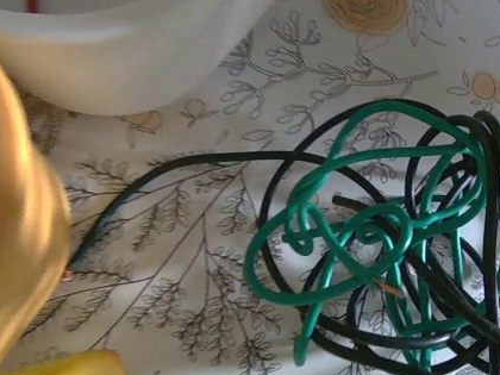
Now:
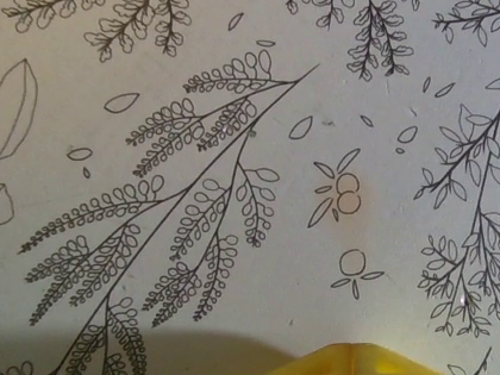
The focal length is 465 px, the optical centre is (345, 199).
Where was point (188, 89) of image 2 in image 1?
out of view
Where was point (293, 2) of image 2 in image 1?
[193, 353]
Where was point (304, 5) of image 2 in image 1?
[200, 353]
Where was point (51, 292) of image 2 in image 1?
out of view
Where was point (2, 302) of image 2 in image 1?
out of view
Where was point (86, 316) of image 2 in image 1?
out of view
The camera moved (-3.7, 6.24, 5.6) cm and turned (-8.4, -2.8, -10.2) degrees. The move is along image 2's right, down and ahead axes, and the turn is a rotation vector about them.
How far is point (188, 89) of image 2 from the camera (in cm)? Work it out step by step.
Same point in image 1: out of view, so can't triangulate
Estimated depth ~ 9.7 cm
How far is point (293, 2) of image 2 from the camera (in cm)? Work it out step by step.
Same point in image 1: (193, 353)
Lens distortion: small
Without the rotation = (193, 353) rotated by (8.4, 2.8, 10.2) degrees = (204, 253)
Disparity in y = 253 - 2 = 251 px
Pixels from centre = 253 - 199 = 54 px
Depth = (focal length * move down - pixels from centre * move ahead) / disparity = (465 * 6.24 - 54 * 5.6) / 251 = (2901.6 - 302.4) / 251 = 2599.2 / 251 = 10.4 cm
